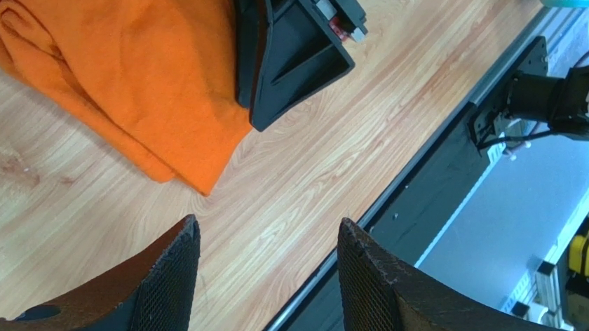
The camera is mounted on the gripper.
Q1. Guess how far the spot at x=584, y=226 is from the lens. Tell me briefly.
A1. From the lens, the spot at x=584, y=226 is about 384.9 cm away.

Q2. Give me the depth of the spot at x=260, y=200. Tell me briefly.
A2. Looking through the camera, the spot at x=260, y=200 is about 41.7 cm away.

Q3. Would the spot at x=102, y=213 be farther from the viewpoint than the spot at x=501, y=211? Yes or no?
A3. No

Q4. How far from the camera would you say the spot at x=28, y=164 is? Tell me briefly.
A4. The spot at x=28, y=164 sits 28.0 cm from the camera.

